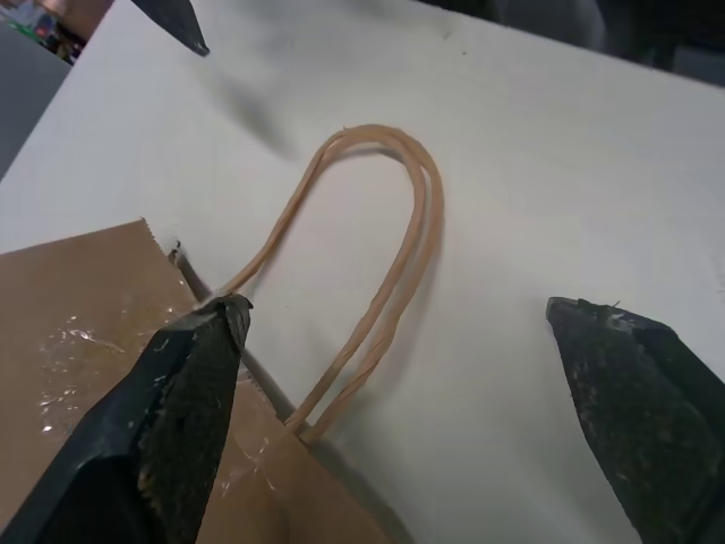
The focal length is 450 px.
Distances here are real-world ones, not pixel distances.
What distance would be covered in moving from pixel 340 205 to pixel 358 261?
0.025 metres

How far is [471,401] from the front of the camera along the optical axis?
109 mm

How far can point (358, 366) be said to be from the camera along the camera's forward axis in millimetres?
131

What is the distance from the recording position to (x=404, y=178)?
0.485 ft

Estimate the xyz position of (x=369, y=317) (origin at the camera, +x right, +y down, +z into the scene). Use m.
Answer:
(0.002, 0.013, 0.133)

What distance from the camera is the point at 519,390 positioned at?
0.337 ft

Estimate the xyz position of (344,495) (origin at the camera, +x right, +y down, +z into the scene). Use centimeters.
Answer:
(-0.4, 5.3, 10.8)

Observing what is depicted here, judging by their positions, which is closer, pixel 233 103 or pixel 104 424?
pixel 104 424

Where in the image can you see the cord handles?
[398,272]

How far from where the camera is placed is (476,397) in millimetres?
109

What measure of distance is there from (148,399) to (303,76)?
178 mm

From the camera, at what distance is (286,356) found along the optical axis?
0.148 metres

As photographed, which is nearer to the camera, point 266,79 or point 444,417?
point 444,417

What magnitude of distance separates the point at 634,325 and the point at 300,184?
0.127 metres

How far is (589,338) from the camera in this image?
0.084 meters

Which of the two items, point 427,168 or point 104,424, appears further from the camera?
point 427,168

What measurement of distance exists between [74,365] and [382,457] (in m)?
0.098

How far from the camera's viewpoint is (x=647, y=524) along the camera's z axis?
6.8cm
